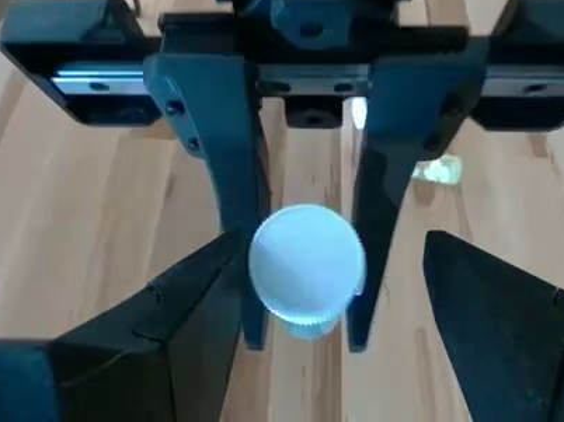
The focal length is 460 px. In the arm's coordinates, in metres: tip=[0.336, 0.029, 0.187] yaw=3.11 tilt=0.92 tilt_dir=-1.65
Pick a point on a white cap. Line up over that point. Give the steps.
White cap: pixel (306, 258)
Where the gripper would land: (345, 252)
Offset right in the picture ≈ -0.009 m
Offset up in the picture ≈ -0.003 m
Picture right, in the arm's axes = (cos(yaw), sin(yaw)) = (cos(3.11), sin(3.11)) = (-1.000, 0.032)
Picture up, in the arm's axes = (-sin(yaw), cos(yaw)) = (-0.032, -1.000)
Move = offset right × picture right + offset up × picture up = -0.009 × (-1.000, 0.032) + (-0.003) × (-0.032, -1.000) = (0.009, 0.003) m
Goal = tip + move = (0.336, 0.029) + (0.009, 0.003) = (0.345, 0.032) m
Distance to move = √(0.009² + 0.003²) = 0.009 m
Lined up before the move (within 0.02 m)? 0.009 < 0.02, so yes
